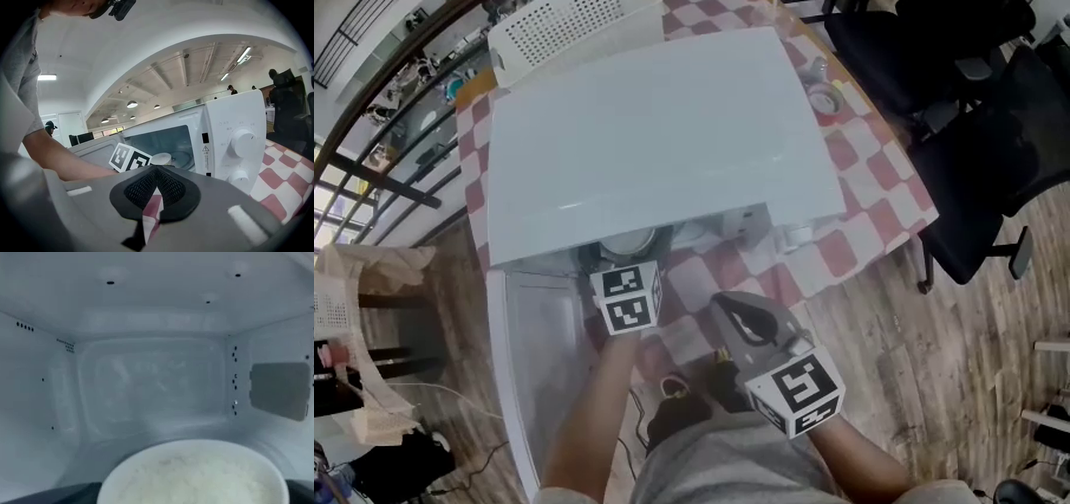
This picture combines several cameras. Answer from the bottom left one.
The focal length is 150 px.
What is the true 3D distance from point (311, 422) to point (283, 394)?
about 5.1 centimetres
What's the distance from my viewpoint to point (311, 422)?
about 10.2 centimetres
Could you check which is nearer to the camera, point (245, 425) or point (295, 352)?
point (295, 352)
Point (286, 399) is how far from the camera?
about 14.0 centimetres
